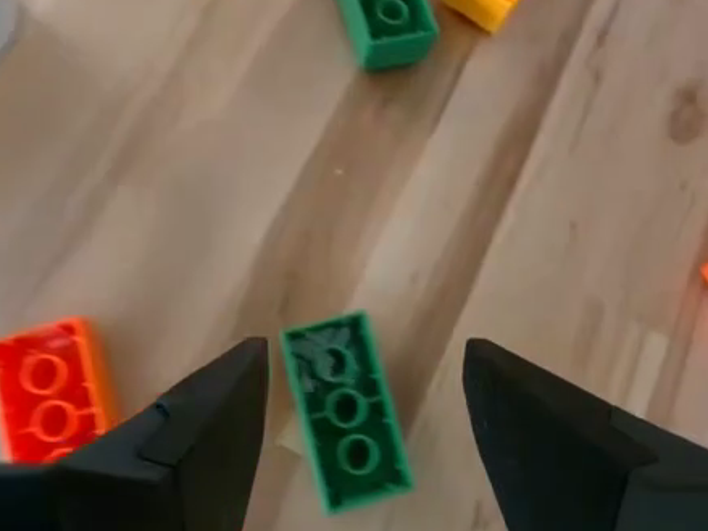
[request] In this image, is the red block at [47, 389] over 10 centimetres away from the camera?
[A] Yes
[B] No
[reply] [A] Yes
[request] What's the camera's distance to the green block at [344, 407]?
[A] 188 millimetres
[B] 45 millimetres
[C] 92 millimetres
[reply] [A] 188 millimetres
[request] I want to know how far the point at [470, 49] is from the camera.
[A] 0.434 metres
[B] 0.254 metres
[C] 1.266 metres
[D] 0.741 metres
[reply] [B] 0.254 metres
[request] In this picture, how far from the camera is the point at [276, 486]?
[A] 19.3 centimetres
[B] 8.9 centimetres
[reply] [A] 19.3 centimetres
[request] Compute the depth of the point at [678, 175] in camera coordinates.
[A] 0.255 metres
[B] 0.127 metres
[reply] [A] 0.255 metres
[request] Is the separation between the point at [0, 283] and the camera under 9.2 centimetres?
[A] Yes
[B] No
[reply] [B] No
